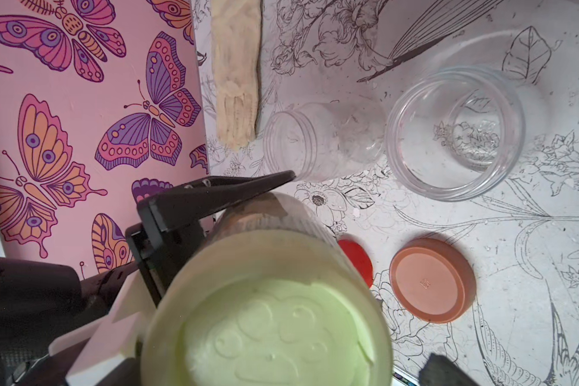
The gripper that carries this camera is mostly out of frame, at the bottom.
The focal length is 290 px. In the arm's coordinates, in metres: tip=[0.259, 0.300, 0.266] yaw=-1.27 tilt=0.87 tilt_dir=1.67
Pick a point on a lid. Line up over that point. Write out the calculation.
Lid: pixel (270, 350)
Going straight down, the gripper lands at: (284, 375)
Offset right in the picture ~ -0.001 m
Offset up in the picture ~ 0.011 m
Picture right, in the arm's axes = (cos(yaw), sin(yaw)) = (cos(-1.27), sin(-1.27)) = (0.296, -0.955)
Picture up, in the arm's axes = (-sin(yaw), cos(yaw)) = (0.955, 0.296)
Move = offset right * picture right + offset up * picture up = -0.001 * (0.296, -0.955) + 0.011 * (0.955, 0.296) = (0.010, 0.004) m
New position = tip + move = (0.259, 0.300) + (0.010, 0.004) = (0.269, 0.304) m
Length of the move = sqrt(0.010**2 + 0.004**2) = 0.011 m
Lined up already (within 0.02 m)? 0.011 < 0.02, so yes
